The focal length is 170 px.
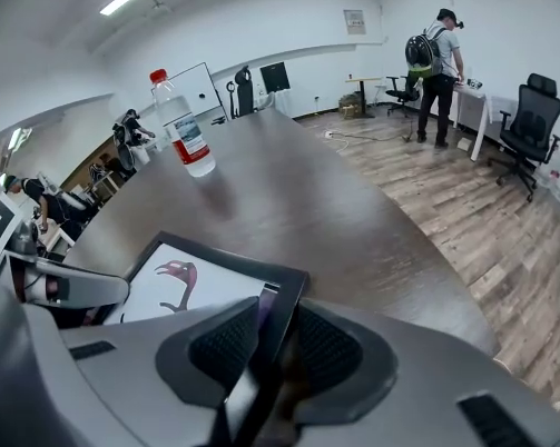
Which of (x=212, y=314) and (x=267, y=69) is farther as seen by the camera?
(x=267, y=69)

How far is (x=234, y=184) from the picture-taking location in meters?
0.267

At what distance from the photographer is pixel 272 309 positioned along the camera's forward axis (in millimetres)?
106

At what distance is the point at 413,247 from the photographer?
0.382 feet

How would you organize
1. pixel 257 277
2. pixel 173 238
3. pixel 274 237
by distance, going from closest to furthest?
pixel 257 277
pixel 274 237
pixel 173 238

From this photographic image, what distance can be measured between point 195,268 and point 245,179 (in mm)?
167

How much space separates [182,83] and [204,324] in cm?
392.4

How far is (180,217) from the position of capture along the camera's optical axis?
239 millimetres

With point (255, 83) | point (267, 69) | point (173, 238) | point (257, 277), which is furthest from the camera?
point (255, 83)

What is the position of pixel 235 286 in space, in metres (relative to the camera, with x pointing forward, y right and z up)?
(0.126, -0.035, -0.050)

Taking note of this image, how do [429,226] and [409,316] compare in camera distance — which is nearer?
[409,316]

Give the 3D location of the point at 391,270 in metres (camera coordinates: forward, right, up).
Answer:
(0.110, 0.083, -0.036)

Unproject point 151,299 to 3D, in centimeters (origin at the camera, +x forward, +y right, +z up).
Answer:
(13.2, -12.3, -7.4)

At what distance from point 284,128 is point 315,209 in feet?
1.213

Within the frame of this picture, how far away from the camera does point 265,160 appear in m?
0.302

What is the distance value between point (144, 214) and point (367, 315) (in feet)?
1.305

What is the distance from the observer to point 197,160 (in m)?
0.312

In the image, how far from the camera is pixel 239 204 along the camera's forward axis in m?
0.221

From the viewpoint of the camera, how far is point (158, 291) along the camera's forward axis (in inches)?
5.40

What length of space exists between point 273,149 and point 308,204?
0.206 m

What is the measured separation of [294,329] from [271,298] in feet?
0.086

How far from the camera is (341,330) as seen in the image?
2.66 inches

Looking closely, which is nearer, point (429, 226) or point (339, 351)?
point (339, 351)
